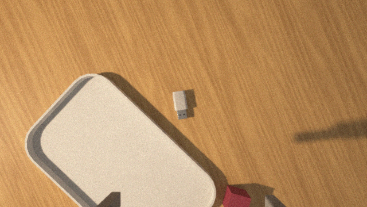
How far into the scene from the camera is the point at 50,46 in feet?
0.92

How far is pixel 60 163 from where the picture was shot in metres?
0.28

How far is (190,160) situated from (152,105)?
0.09 metres

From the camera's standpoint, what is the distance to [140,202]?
0.920 feet

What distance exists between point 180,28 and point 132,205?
24.5cm

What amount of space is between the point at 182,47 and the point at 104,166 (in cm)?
19.0

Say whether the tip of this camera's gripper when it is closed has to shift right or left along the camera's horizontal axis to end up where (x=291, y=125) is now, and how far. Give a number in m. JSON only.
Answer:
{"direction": "right", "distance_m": 0.138}

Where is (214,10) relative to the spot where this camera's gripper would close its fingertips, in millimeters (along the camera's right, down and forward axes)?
(36, -195, 125)

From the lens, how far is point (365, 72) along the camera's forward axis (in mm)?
278

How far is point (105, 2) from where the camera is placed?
280 mm

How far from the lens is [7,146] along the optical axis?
11.19 inches

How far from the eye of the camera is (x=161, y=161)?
0.28 meters

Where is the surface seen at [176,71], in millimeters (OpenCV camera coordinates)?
(-10, -43, 281)

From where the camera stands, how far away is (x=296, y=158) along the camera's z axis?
0.28 meters

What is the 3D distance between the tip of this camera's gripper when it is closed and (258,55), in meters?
0.21

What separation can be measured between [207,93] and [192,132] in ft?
0.18

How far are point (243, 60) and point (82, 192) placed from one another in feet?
0.91

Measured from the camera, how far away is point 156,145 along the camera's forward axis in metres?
0.28

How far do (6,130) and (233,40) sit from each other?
1.080 feet

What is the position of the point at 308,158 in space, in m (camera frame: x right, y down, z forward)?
(0.168, 0.073, 0.281)

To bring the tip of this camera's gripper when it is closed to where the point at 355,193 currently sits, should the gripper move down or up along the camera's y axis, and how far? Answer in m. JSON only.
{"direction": "down", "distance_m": 0.049}

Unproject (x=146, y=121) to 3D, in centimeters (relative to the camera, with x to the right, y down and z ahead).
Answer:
(-4.9, 2.4, 27.9)
